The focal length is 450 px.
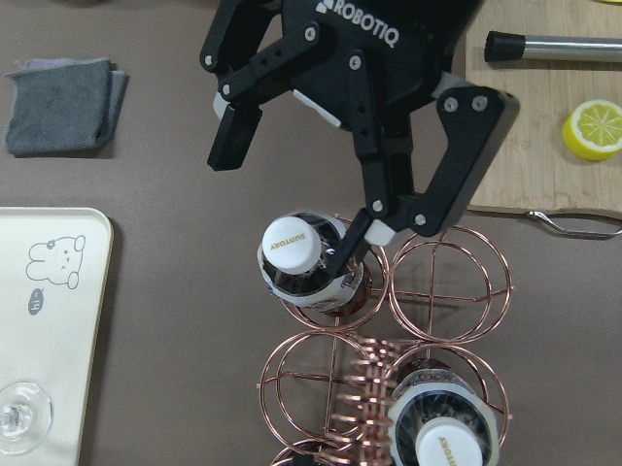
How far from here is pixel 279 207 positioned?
1.604 feet

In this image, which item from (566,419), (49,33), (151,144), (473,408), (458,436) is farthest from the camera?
(49,33)

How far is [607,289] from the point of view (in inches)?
17.23

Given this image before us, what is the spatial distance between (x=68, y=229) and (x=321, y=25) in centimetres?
42.4

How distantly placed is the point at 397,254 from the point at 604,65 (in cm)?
31.6

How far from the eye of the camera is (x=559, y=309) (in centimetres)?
43.6

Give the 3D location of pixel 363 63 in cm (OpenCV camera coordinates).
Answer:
(2.1, -6.8, 17.8)

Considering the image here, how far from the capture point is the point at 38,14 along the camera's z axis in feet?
1.942

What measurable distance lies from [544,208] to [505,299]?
105mm

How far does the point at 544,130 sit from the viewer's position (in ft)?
1.567

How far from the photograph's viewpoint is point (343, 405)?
0.427 metres

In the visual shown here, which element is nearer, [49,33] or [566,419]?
[566,419]

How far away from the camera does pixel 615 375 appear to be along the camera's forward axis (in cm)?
41.6

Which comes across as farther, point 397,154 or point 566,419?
point 566,419

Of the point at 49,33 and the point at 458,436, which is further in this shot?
the point at 49,33

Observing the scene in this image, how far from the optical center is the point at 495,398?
42.0cm

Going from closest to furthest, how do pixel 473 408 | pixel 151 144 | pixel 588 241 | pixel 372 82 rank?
pixel 372 82 < pixel 473 408 < pixel 588 241 < pixel 151 144

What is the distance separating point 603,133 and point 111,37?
578 mm

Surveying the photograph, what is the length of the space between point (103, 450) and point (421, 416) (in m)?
0.337

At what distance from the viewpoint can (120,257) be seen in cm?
48.7

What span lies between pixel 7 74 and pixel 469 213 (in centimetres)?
57.1

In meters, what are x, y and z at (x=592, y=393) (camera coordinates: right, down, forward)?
(0.258, 0.145, 0.414)

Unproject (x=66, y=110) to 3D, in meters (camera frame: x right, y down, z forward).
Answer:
(-0.290, -0.149, 0.534)
